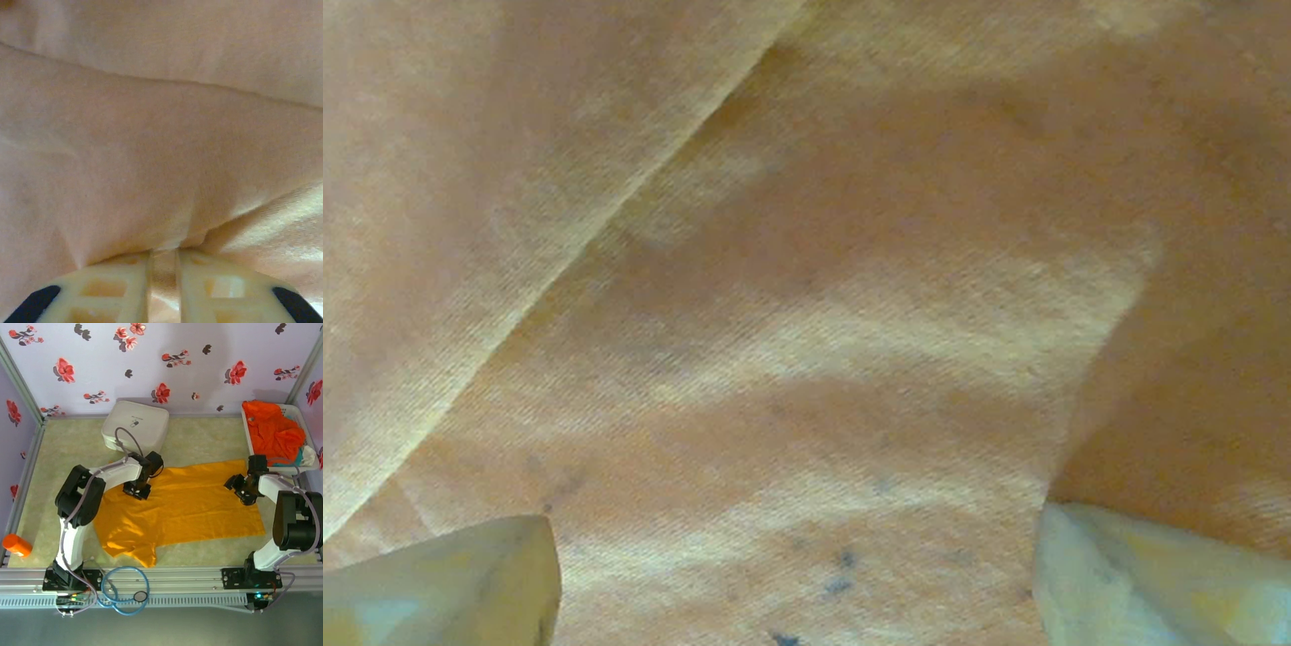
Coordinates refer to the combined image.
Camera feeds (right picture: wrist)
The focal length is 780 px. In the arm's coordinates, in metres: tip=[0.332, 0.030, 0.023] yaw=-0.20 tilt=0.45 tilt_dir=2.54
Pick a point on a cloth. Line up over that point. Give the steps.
Cloth: at (837, 261)
Going straight down, the gripper lands at: (832, 493)
Error right in the picture ≈ 0.001 m
Error up in the picture ≈ 0.033 m
Picture right, in the arm's axes = (cos(yaw), sin(yaw)) = (cos(-0.20), sin(-0.20)) = (0.980, -0.199)
Picture up, in the arm's axes = (-sin(yaw), cos(yaw)) = (0.199, 0.980)
Move = error right * picture right + error up * picture up = 0.001 * (0.980, -0.199) + 0.033 * (0.199, 0.980) = (0.008, 0.032) m
New position = tip + move = (0.332, 0.030) + (0.008, 0.032) = (0.340, 0.062) m
Distance to move = sqrt(0.008^2 + 0.032^2) = 0.033 m
Lined up before moving (within 0.02 m)? 0.033 >= 0.02, so no
